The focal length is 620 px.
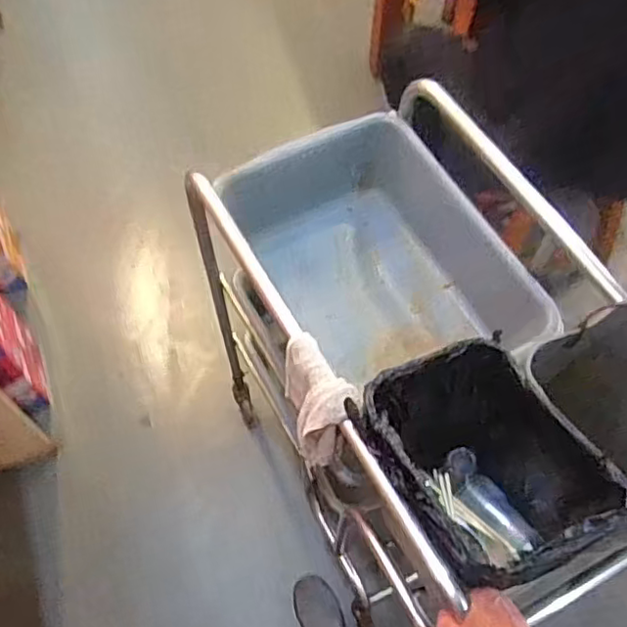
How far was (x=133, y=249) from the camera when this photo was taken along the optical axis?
2019 millimetres

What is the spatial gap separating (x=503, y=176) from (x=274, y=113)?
1.413 meters

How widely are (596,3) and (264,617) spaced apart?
1538 mm

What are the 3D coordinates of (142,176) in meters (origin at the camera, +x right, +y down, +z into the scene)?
(-0.574, -0.436, 2.156)

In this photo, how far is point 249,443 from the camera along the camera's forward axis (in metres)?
1.654

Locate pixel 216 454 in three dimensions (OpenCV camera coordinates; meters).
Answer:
(-0.267, 0.391, 1.647)

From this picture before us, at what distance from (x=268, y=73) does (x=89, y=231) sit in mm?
812

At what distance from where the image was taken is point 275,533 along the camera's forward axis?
154.8cm

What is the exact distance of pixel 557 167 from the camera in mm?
1616

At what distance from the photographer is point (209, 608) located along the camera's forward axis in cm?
144.4

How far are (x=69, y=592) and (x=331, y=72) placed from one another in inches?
79.94

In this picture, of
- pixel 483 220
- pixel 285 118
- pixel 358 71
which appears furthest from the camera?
pixel 358 71

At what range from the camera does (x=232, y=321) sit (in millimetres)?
1411

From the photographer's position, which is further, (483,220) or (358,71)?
(358,71)

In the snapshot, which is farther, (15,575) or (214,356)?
(214,356)

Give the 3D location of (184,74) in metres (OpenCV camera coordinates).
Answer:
(-0.455, -0.803, 2.322)

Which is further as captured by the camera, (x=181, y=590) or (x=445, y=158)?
(x=181, y=590)

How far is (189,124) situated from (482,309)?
1.488 meters

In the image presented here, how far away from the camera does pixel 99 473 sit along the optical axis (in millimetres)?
1588

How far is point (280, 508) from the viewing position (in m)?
1.578

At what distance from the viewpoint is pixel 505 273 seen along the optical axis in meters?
1.013

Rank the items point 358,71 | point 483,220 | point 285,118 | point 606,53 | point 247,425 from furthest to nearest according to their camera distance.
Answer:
point 358,71 > point 285,118 > point 247,425 > point 606,53 > point 483,220

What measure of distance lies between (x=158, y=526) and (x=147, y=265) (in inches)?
33.02
